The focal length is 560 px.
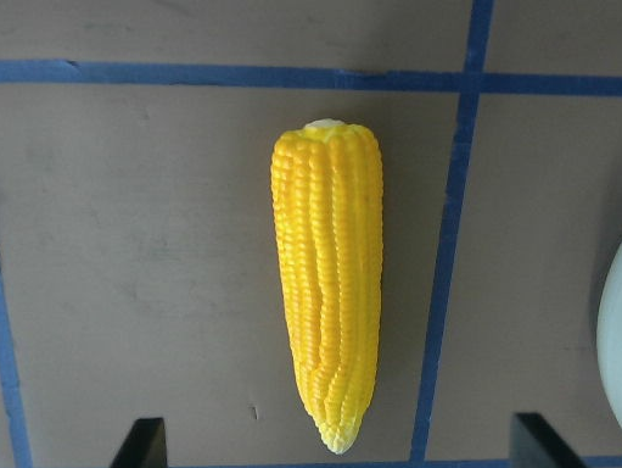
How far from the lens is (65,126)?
0.26m

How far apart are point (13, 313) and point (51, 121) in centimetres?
10.9

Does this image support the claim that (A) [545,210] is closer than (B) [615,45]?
No

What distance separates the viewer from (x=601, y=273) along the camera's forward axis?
318 millimetres

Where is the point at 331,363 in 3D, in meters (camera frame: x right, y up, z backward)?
(0.010, -0.062, -0.273)

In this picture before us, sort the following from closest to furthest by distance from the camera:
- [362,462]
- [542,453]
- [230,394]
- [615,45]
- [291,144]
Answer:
[542,453]
[291,144]
[615,45]
[230,394]
[362,462]

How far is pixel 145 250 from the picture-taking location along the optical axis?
0.952ft

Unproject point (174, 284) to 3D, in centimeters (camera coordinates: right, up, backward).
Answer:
(-7.3, -2.7, -29.9)

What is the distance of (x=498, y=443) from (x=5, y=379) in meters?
0.30

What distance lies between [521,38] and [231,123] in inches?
5.63

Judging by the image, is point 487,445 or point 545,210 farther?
point 487,445

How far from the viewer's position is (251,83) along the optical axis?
264mm

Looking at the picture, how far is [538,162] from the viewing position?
0.954 ft

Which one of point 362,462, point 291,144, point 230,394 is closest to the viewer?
point 291,144

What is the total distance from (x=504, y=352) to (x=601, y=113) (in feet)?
0.46

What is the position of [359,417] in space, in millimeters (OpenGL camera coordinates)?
(25, -96, -298)

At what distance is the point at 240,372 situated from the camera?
32.3cm

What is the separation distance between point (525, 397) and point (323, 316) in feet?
0.53

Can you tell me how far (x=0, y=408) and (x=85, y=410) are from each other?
48mm

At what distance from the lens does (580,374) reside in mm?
343

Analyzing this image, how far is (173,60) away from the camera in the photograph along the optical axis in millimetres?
256

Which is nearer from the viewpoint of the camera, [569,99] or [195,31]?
[195,31]

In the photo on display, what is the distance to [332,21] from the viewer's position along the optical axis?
25.7 cm
